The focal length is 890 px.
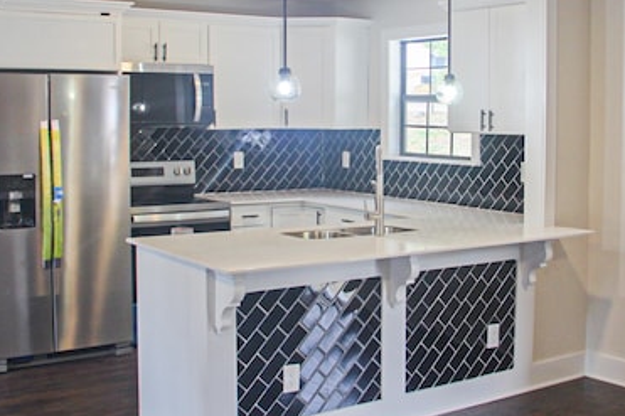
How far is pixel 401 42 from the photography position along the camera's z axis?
6.28 metres

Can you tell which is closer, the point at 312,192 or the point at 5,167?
the point at 5,167

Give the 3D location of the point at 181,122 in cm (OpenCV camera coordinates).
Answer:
(-90, -59, 607)

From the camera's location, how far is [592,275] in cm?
505

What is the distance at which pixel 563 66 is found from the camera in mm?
4827

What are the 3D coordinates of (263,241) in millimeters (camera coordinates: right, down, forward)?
(-231, 158, 4221)

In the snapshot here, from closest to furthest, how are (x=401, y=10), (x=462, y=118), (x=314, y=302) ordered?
1. (x=314, y=302)
2. (x=462, y=118)
3. (x=401, y=10)

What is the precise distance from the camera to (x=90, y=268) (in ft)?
18.0

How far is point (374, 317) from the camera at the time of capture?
13.8ft

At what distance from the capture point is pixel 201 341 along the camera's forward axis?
3777 mm

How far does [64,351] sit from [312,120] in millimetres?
2369

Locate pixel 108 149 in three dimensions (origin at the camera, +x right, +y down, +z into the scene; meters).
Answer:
(-1.25, -0.36, 5.46)

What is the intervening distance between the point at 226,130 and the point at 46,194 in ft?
5.53

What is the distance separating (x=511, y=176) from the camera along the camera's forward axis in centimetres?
537

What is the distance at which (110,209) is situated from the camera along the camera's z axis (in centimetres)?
551

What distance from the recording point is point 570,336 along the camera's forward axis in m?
5.02

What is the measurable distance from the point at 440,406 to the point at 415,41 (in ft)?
9.08

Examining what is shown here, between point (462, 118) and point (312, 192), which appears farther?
point (312, 192)

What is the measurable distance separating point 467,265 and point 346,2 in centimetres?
294

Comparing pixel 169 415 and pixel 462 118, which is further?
pixel 462 118

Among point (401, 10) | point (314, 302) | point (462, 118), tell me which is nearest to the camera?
point (314, 302)

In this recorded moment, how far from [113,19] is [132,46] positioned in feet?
1.35

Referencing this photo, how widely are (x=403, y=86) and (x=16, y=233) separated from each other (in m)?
2.80
